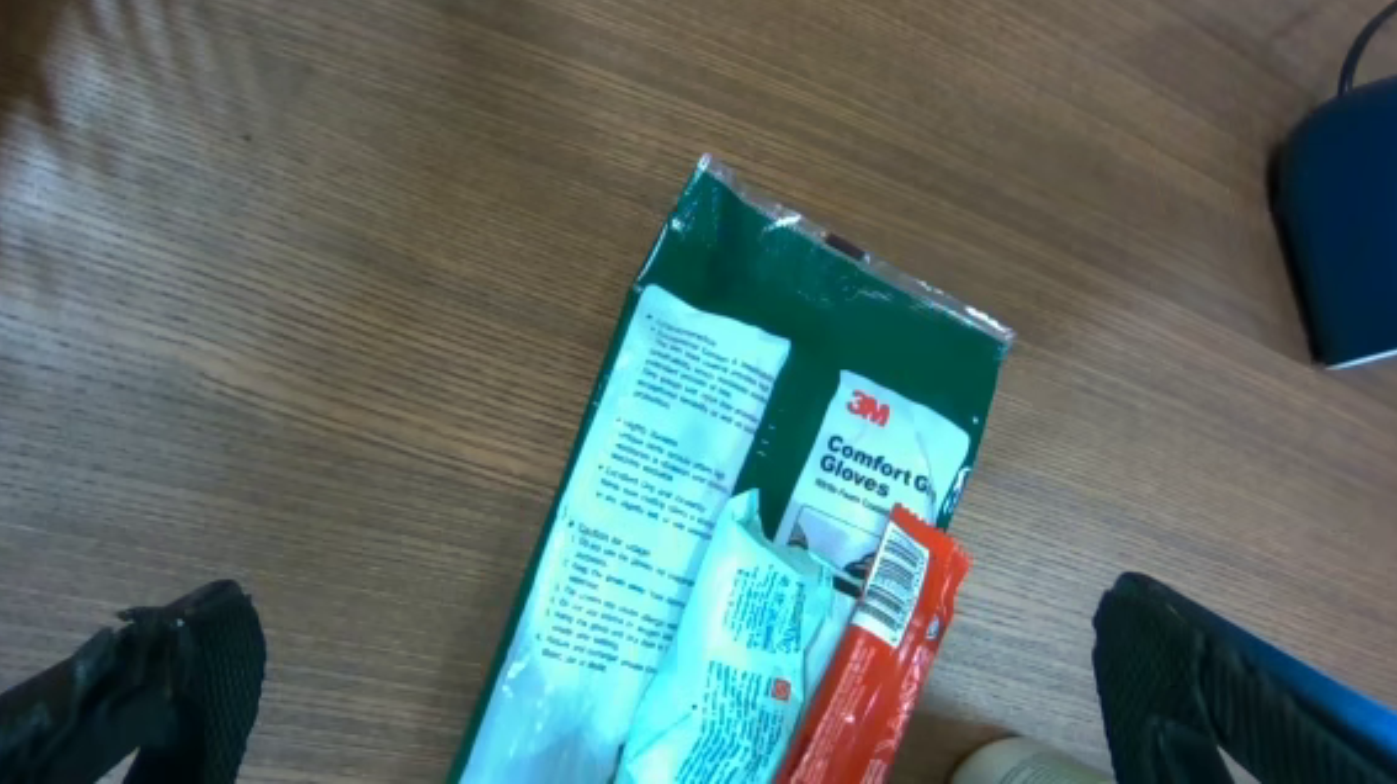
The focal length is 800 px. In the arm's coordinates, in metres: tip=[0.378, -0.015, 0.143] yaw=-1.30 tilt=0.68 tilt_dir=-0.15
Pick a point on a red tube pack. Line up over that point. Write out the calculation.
Red tube pack: at (870, 686)
Where the gripper would land: (512, 529)
Gap right in the picture ≈ 0.093 m
Gap up in the picture ≈ -0.039 m
Picture right, in the arm's axes = (cos(yaw), sin(yaw)) = (cos(-1.30), sin(-1.30)) = (0.267, -0.964)
Picture up, in the arm's axes = (-sin(yaw), cos(yaw)) = (0.964, 0.267)
Move = gap right × picture right + gap up × picture up = 0.093 × (0.267, -0.964) + (-0.039) × (0.964, 0.267) = (-0.013, -0.100) m
New position = tip + move = (0.378, -0.015) + (-0.013, -0.100) = (0.365, -0.115) m
Length of the move = √((-0.013)² + (-0.100)²) = 0.101 m
Already lined up (within 0.02 m)? 0.101 ≥ 0.02, so no
